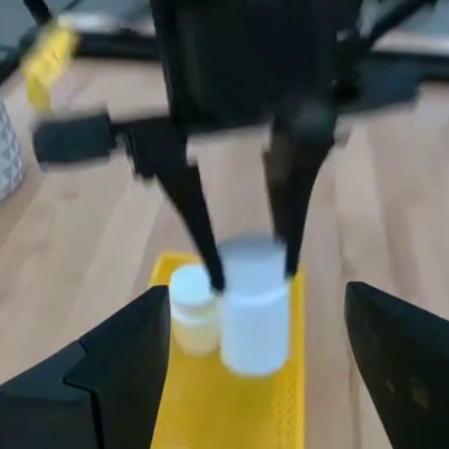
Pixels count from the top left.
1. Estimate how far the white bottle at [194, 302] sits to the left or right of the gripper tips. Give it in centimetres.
left: 2.6 cm
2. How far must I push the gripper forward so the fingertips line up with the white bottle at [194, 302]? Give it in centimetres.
approx. 14.9 cm
